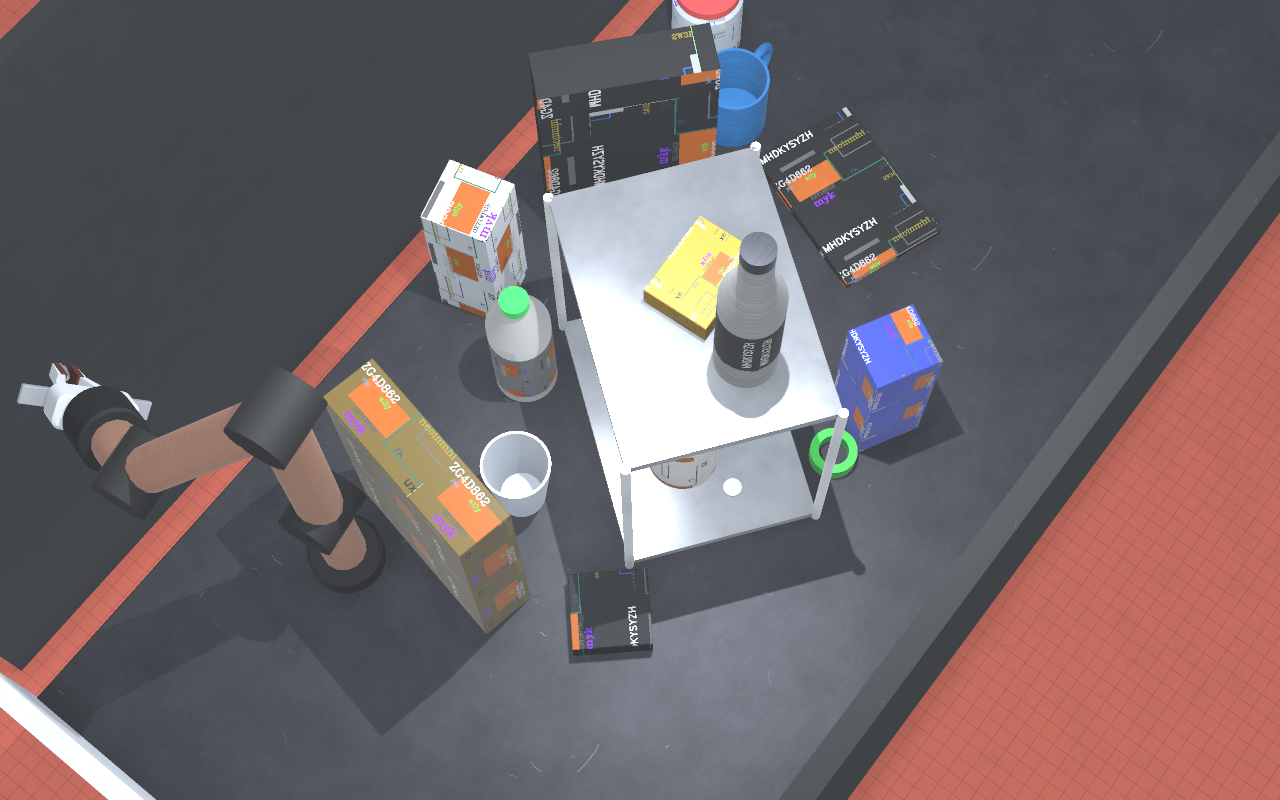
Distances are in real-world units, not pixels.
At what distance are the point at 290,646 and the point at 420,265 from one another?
44.79 inches

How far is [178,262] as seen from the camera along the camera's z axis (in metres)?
2.397

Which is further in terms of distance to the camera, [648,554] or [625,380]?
[648,554]

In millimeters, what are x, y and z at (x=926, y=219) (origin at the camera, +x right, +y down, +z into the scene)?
(317, -200, 2091)

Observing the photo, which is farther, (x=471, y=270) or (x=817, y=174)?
(x=817, y=174)

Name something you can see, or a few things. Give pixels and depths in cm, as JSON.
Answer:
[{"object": "box", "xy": [625, 106], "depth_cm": 187.6}]

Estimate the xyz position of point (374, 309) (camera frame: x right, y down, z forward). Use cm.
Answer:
(-41.5, -14.2, 295.2)

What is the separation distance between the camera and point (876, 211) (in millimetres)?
2095

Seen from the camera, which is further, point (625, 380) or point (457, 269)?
point (457, 269)

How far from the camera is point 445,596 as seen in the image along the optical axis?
6.421 feet

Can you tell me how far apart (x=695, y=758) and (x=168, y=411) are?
1084mm

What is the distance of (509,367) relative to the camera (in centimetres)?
194.1

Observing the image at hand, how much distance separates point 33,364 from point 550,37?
41.64 inches

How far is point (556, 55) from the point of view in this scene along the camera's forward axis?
72.73 inches

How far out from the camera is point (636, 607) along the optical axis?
1.922 metres

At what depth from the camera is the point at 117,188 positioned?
2168 mm

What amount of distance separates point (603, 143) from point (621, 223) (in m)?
0.207

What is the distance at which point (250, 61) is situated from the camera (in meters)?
2.243
